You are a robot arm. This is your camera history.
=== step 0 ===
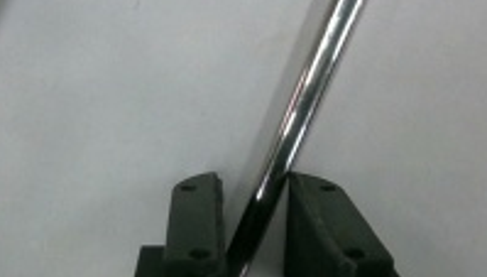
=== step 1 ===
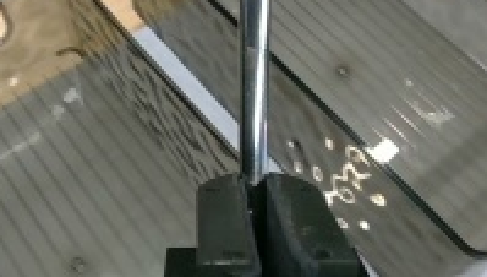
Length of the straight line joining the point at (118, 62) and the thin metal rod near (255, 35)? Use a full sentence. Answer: From the point at (118, 62) to the thin metal rod near (255, 35) it is 19.6 cm.
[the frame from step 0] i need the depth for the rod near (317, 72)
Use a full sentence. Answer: The distance from the camera to the rod near (317, 72) is 10.9 cm.
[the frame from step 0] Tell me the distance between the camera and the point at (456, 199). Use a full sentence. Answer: The depth of the point at (456, 199) is 11.1 cm.
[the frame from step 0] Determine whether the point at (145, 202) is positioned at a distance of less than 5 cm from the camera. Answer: no
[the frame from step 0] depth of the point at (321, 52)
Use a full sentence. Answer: From where the picture was taken, the point at (321, 52) is about 10.9 cm away.
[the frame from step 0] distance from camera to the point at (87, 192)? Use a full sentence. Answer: From the look of it, the point at (87, 192) is 10.8 cm from the camera.
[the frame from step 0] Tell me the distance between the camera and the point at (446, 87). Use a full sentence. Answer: In camera coordinates, the point at (446, 87) has a depth of 11.1 cm.
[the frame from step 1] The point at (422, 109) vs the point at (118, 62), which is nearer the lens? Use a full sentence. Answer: When the point at (422, 109) and the point at (118, 62) are compared by distance to the camera, the closer is the point at (118, 62).
